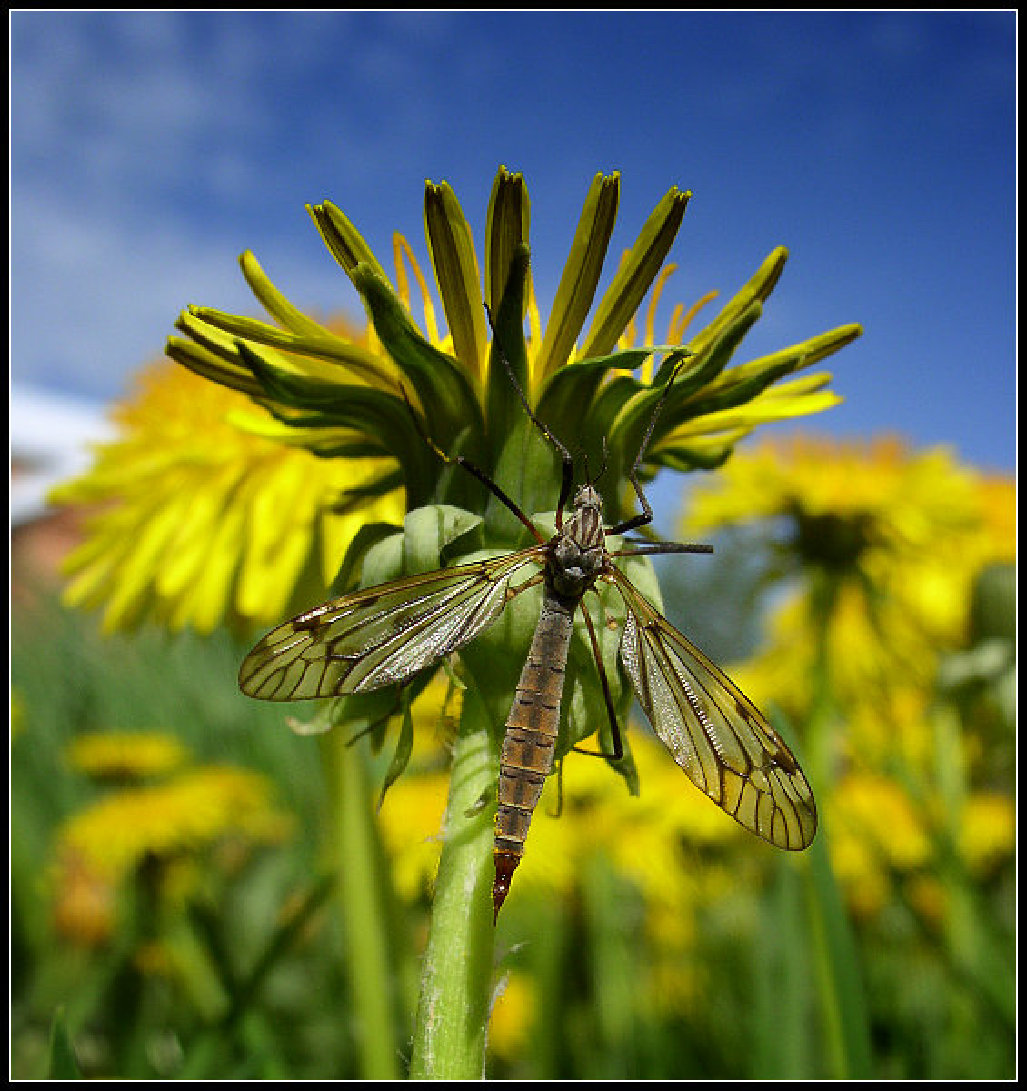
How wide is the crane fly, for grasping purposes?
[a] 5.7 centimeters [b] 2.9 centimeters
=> b
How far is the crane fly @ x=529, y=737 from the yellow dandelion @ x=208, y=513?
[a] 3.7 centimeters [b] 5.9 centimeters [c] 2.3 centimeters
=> b
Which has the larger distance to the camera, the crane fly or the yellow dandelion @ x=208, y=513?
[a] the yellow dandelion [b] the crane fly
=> a
